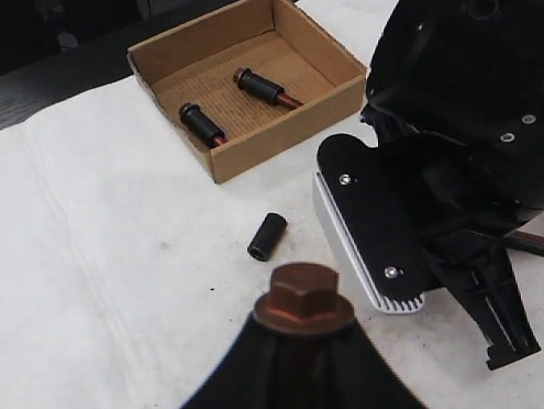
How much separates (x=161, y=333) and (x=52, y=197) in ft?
0.513

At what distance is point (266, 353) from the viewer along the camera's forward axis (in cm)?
9.6

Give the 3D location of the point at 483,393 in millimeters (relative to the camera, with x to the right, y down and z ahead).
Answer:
(131, 117, 337)

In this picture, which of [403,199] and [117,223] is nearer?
[403,199]

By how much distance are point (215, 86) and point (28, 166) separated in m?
0.177

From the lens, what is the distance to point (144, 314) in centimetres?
38.0

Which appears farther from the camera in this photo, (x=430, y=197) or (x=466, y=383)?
(x=466, y=383)

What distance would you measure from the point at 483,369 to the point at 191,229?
227mm

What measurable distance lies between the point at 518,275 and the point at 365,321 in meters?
0.116

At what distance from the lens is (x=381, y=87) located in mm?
199

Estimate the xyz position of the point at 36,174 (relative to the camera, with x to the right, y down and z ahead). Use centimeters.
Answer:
(-19.5, -2.5, 46.1)

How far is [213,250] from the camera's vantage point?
409mm

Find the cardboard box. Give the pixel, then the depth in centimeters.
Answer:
[279, 137], 44.3 centimeters

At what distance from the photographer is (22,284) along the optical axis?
0.400 m

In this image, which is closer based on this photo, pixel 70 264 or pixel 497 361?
pixel 497 361

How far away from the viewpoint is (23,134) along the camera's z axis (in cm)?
48.9

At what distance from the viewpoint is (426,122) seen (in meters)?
0.201

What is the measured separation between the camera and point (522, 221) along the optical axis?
24.4 centimetres

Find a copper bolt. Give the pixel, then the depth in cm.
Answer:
[302,302], 10.5 cm
